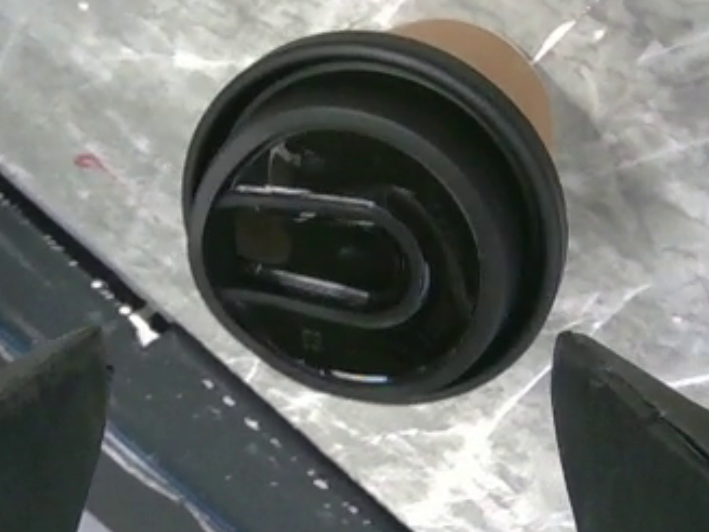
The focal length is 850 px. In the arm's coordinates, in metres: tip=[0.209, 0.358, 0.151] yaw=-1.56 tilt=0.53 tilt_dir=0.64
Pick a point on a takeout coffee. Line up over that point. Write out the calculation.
Takeout coffee: pixel (372, 215)
Spot straight below the gripper: (386, 266)
Offset right in the image ~ -0.003 m
Offset up in the image ~ 0.012 m
Image right, in the arm's axes = (cos(yaw), sin(yaw)) = (cos(-1.56), sin(-1.56)) = (0.011, -1.000)
Image up, in the arm's axes = (-sin(yaw), cos(yaw)) = (1.000, 0.011)
Move = offset right * image right + offset up * image up = -0.003 * (0.011, -1.000) + 0.012 * (1.000, 0.011) = (0.012, 0.003) m
Target = tip + move = (0.209, 0.358) + (0.012, 0.003) = (0.221, 0.361) m
Distance to move = sqrt(0.012**2 + 0.003**2) = 0.012 m
Lined up before moving (within 0.02 m)? 0.012 < 0.02, so yes
